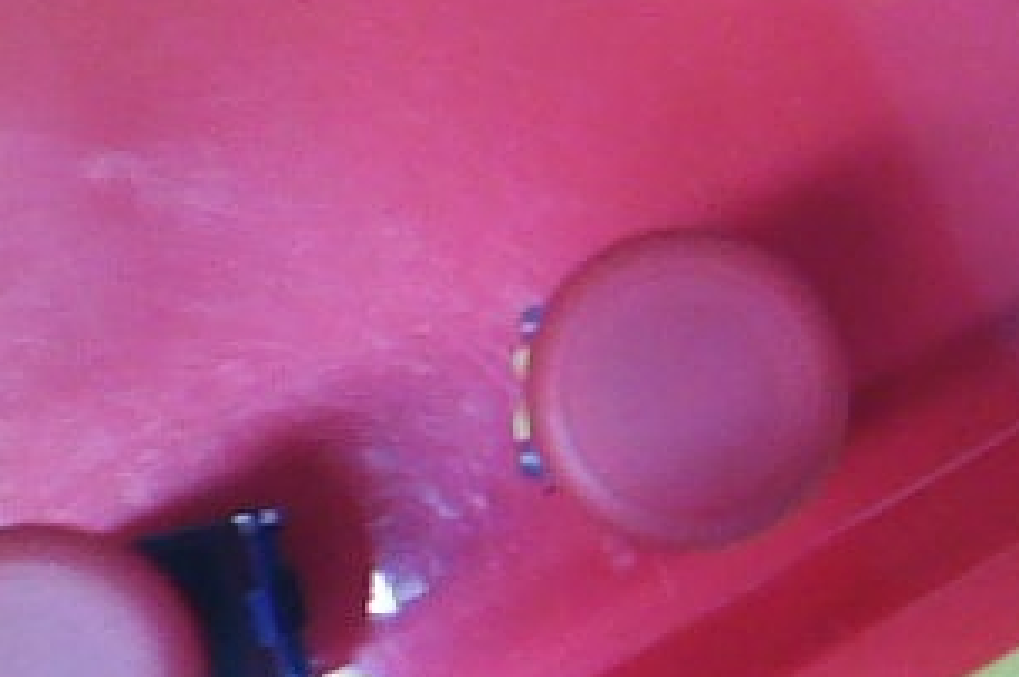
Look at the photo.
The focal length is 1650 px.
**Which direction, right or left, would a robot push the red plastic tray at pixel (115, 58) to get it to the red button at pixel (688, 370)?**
right

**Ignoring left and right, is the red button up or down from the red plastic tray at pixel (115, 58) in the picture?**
down

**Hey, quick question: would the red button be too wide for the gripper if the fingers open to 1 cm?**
yes

